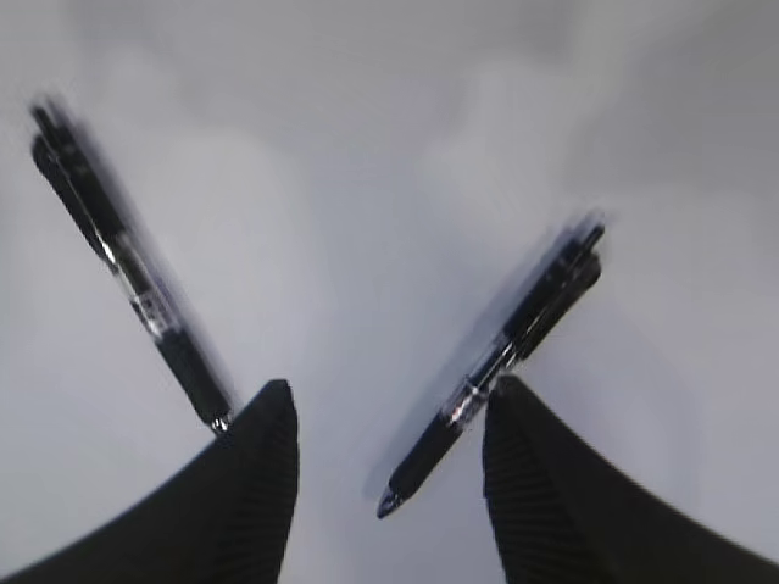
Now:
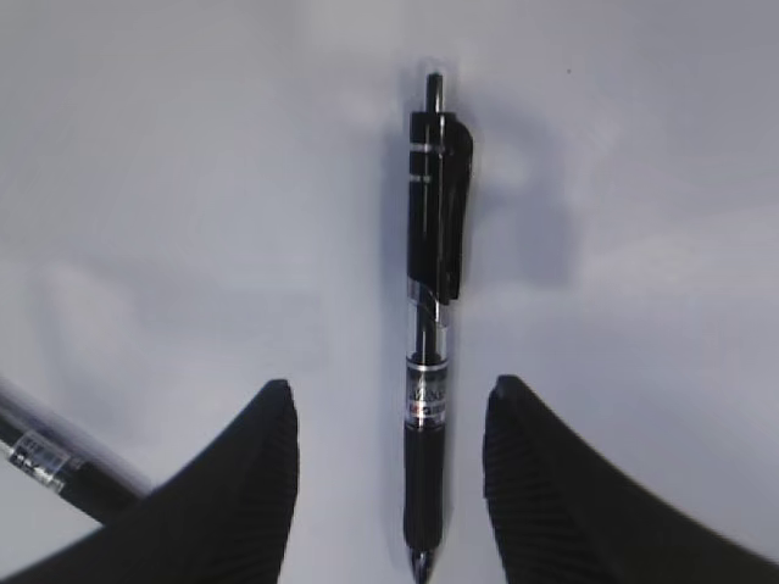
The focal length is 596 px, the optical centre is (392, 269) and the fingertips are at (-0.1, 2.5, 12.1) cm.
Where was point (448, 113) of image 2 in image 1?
[591, 255]
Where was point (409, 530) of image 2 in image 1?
[394, 481]
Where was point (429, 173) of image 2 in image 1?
[560, 281]
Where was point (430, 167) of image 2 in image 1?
[563, 279]
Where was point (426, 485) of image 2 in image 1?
[427, 459]
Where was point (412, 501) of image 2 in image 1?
[412, 465]
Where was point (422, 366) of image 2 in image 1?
[475, 389]
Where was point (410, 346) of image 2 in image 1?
[473, 370]
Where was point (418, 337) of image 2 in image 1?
[484, 368]
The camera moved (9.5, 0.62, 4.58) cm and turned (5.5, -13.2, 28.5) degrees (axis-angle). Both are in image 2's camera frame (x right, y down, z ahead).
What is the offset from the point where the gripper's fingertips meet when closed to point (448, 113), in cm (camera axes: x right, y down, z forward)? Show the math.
In image 1: (591, 255)
Lens distortion: small
With the camera's turn undone = (591, 255) rotated by (-5.5, 13.2, -28.5) degrees = (731, 173)
Shift in x = 731 - 448 = 283 px
Pixels from centre = 731 - 392 = 339 px
Depth = (focal length * move right - pixels from centre * move ahead) / shift = (596 * 9.5 - 339 * 4.58) / 283 = (5662 - 1552.62) / 283 = 4109.38 / 283 = 14.5 cm
Right of the camera = (x - centre x) * depth / focal length = (448 - 392) * 14.5 / 596 = 1.4 cm
Down from the camera = (y - centre y) * depth / focal length = (113 - 269) * 14.5 / 596 = -3.8 cm
Offset = (right, down, depth) - fingertips = (1.4, -3.8, 14.5) - (-0.1, 2.5, 12.1) = (1.5, -6.3, 2.4) cm
Is that point where the fingertips would close? no
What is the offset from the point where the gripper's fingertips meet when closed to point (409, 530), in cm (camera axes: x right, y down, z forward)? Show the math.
In image 1: (394, 481)
Lens distortion: small
With the camera's turn undone = (394, 481) rotated by (-5.5, 13.2, -28.5) degrees = (658, 493)
Shift in x = 658 - 409 = 249 px
Pixels from centre = 658 - 392 = 266 px
Depth = (focal length * move right - pixels from centre * move ahead) / shift = (596 * 9.5 - 266 * 4.58) / 249 = (5662 - 1218.28) / 249 = 4443.72 / 249 = 17.8 cm
Right of the camera = (x - centre x) * depth / focal length = (409 - 392) * 17.8 / 596 = 0.5 cm
Down from the camera = (y - centre y) * depth / focal length = (530 - 269) * 17.8 / 596 = 7.8 cm
Offset = (right, down, depth) - fingertips = (0.5, 7.8, 17.8) - (-0.1, 2.5, 12.1) = (0.6, 5.3, 5.7) cm
Is that point where the fingertips would close? no
